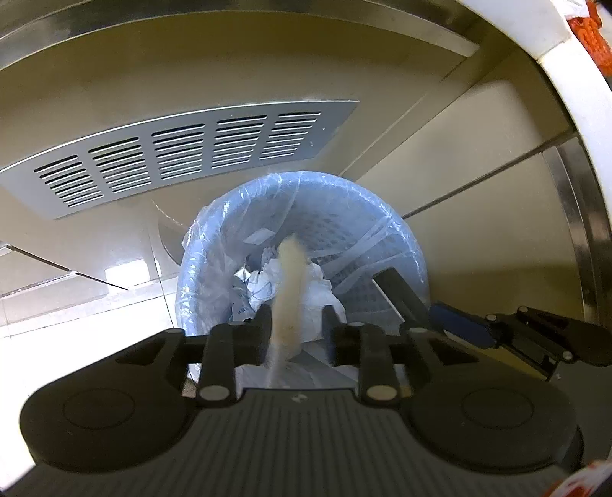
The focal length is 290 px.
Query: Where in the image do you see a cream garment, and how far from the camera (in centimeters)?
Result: Not in this picture.
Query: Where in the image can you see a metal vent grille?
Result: (183, 152)
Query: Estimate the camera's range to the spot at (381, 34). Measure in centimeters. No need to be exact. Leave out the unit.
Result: 11
